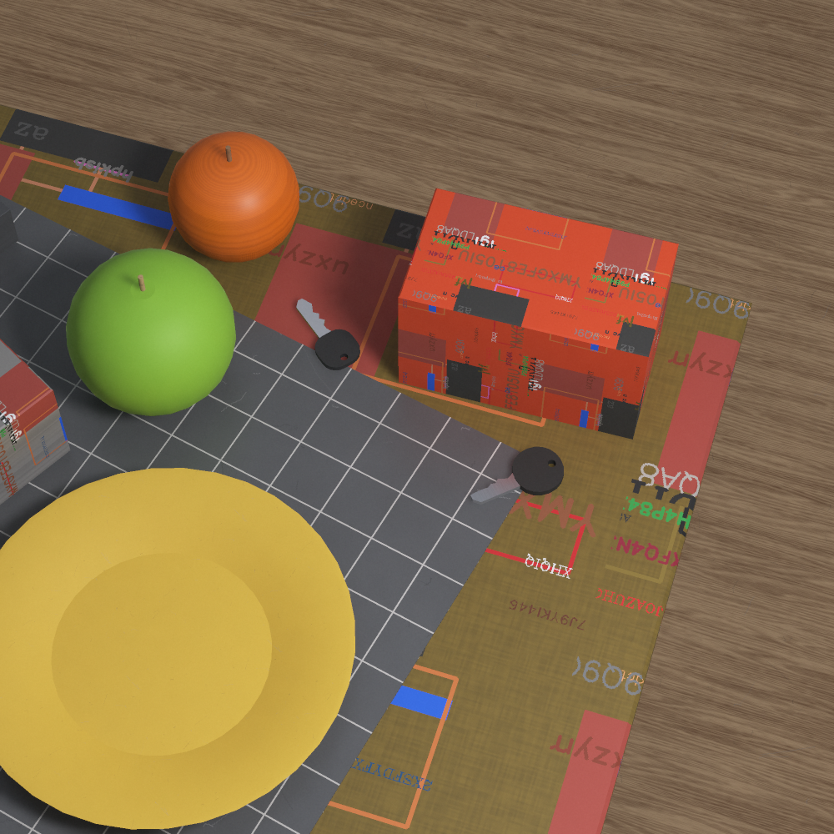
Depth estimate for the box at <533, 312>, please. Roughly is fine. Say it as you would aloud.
Ninety-five centimetres
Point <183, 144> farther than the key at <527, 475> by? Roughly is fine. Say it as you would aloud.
One hundred twenty-one centimetres
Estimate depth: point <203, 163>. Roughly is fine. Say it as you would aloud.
One hundred two centimetres
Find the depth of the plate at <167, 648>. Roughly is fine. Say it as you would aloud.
Ninety-five centimetres
